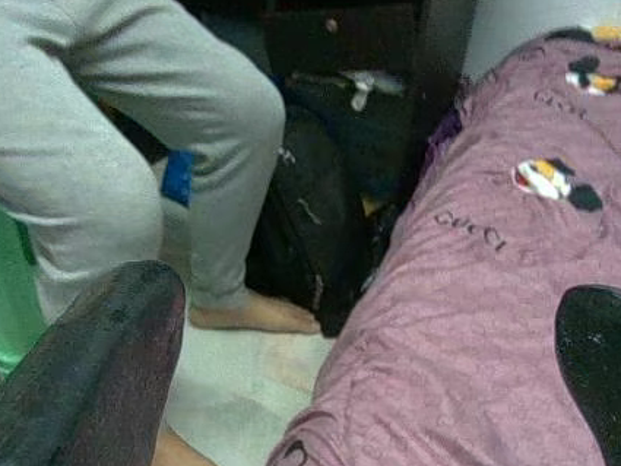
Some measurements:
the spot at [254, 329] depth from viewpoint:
115 centimeters
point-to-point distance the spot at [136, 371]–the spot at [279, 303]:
108 centimeters
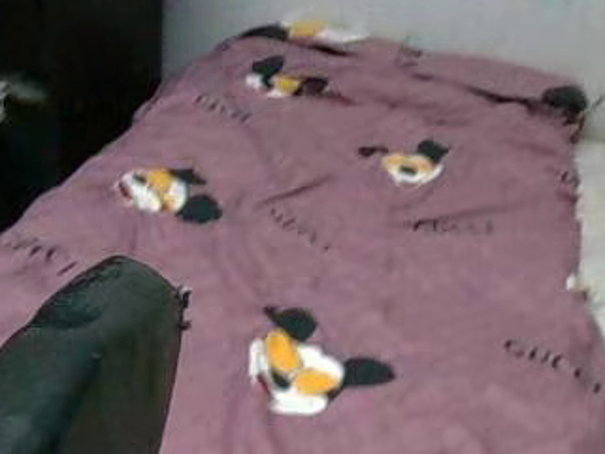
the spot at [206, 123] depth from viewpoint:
109 centimeters
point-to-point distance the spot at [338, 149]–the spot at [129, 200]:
30 centimeters
